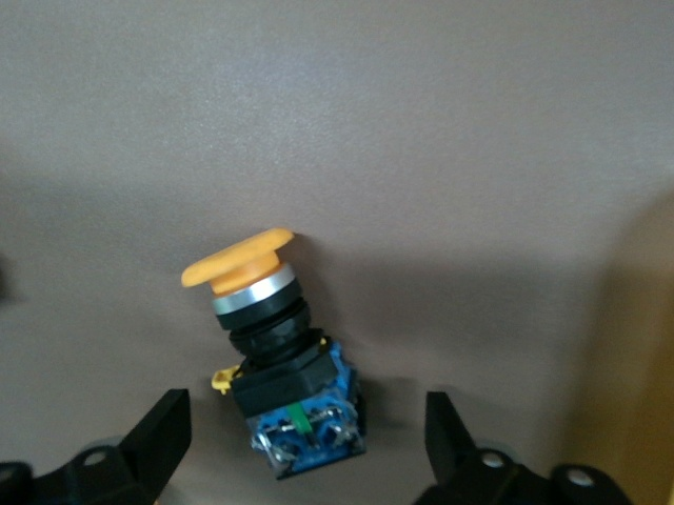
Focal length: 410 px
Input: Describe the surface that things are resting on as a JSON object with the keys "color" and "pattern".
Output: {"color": "grey", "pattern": "plain"}
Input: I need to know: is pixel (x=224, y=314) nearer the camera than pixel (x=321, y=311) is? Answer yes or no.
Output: yes
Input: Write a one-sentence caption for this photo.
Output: A yellow mushroom-head push button with a blue contact block lies on a plain grey surface in front of an open gripper.
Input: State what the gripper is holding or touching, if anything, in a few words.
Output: Nothing; the jaws are open
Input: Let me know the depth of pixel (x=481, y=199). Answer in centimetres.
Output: 14.3 cm
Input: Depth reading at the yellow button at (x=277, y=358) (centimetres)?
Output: 12.8 cm
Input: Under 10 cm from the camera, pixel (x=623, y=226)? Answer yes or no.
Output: no
